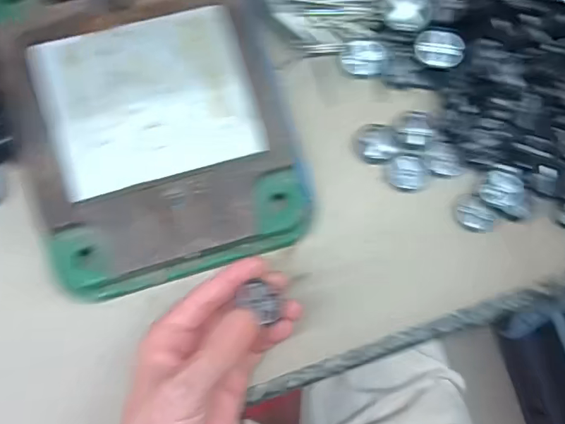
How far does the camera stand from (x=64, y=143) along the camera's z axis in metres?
0.28

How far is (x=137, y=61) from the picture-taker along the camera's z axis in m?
0.29

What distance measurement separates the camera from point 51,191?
10.96 inches

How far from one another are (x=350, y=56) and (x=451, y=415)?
1.146ft

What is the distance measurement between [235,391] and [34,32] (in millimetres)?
240

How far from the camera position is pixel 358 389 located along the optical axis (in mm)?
498

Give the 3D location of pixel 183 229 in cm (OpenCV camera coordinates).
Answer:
(-5.7, 1.0, 28.3)

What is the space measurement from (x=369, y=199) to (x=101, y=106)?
0.592 feet

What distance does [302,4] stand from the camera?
1.134 ft

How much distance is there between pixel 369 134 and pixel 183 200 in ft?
0.46

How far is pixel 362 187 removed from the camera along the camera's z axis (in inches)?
13.49

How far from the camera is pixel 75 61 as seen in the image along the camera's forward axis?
0.29 meters

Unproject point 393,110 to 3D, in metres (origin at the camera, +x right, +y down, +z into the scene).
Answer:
(0.080, -0.072, 0.349)

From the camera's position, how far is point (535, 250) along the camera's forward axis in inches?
13.43

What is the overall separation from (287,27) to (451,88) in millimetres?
121

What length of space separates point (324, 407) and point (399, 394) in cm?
8.2

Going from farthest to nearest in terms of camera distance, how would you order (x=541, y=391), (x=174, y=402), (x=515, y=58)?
(x=541, y=391) > (x=515, y=58) > (x=174, y=402)

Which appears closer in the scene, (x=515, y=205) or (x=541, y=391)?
(x=515, y=205)

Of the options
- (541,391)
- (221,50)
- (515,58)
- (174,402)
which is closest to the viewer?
(174,402)

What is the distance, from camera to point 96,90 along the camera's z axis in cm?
28.4

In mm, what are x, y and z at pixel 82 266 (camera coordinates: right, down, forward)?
(-118, 33, 294)

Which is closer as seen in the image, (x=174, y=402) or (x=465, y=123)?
(x=174, y=402)

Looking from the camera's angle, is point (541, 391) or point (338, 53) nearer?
point (338, 53)
